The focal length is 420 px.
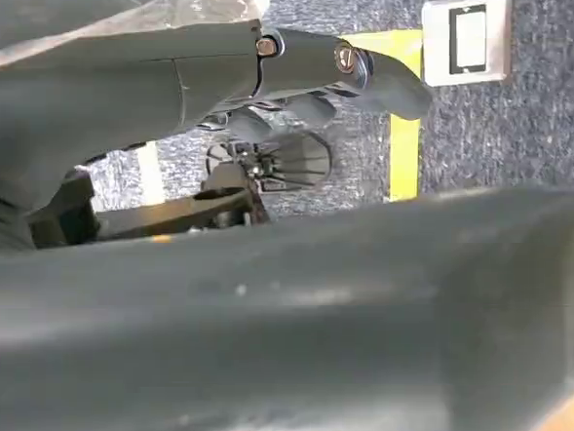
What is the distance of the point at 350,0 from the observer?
0.631m

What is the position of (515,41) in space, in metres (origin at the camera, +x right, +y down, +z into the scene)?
(0.327, -0.250, 0.574)

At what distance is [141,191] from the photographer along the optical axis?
0.899 m

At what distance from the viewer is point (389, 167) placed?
0.693m

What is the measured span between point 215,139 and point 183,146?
0.279 feet

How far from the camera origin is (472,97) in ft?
2.021

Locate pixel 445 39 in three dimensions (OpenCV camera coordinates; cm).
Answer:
(23.6, -26.2, 60.3)

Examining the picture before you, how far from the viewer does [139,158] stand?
87.4 centimetres

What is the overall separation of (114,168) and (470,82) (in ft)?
2.323

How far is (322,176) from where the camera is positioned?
2.384ft

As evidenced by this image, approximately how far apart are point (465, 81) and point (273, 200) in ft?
1.243

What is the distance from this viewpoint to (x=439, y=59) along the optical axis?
0.614 metres

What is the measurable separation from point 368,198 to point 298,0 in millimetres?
341

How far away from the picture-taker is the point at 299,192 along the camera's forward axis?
75.5cm

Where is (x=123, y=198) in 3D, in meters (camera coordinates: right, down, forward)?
(-0.351, -0.037, 0.918)

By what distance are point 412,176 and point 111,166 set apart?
2.032 feet

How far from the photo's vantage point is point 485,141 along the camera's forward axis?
62.9 centimetres

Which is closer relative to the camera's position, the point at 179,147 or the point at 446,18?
the point at 446,18

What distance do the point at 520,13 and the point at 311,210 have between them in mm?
442
